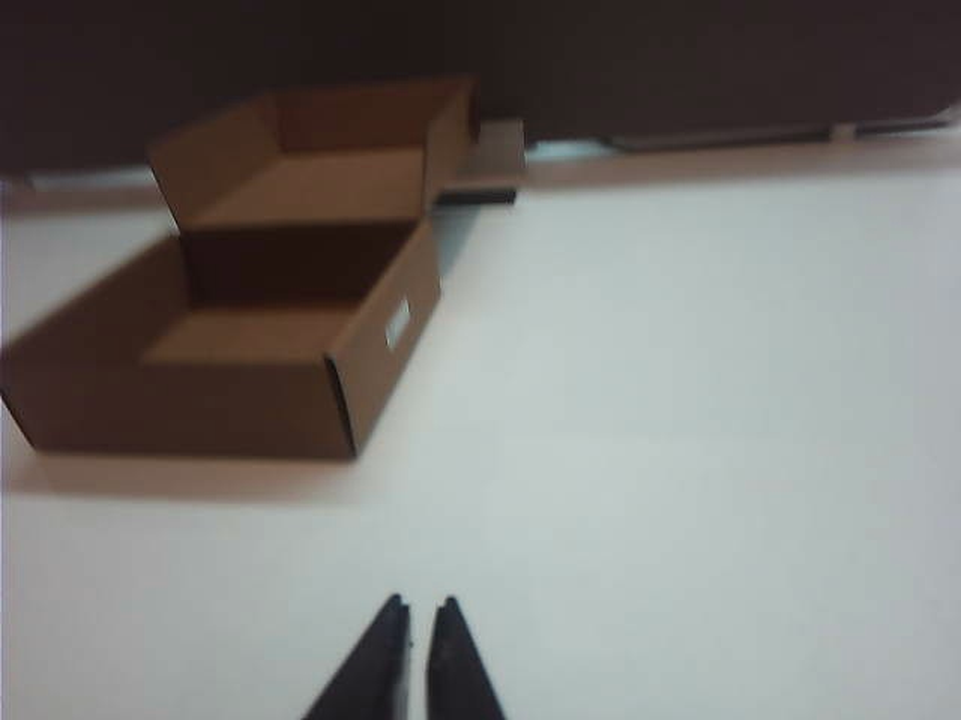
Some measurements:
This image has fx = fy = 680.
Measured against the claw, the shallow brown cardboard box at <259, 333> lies left.
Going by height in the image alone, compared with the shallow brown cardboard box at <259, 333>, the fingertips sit lower.
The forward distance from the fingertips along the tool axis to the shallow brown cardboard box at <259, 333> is 35.8 centimetres.
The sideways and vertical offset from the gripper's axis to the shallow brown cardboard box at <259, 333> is 16.2 centimetres left and 15.7 centimetres down.
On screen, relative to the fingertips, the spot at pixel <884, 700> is lower.
